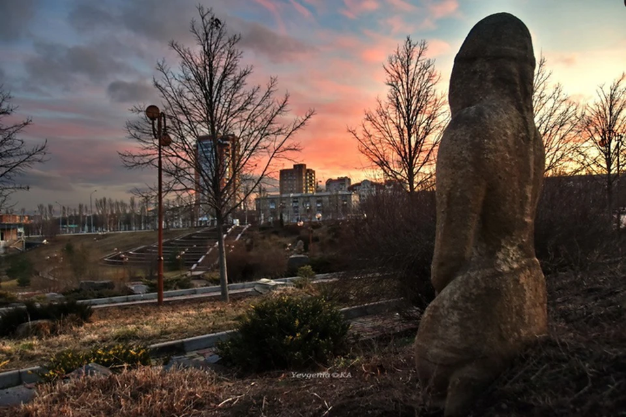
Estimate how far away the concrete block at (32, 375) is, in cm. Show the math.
Endpoints: (20, 376), (45, 372)
Actual span ≈ 37.5 cm
Span in the image = √((45 - 20)² + (376 - 372)²) = 25 px
Focal length ≈ 440 px
Distance = focal length × actual span / span in the image = 440 × 37.5 / 25 = 660.0 cm
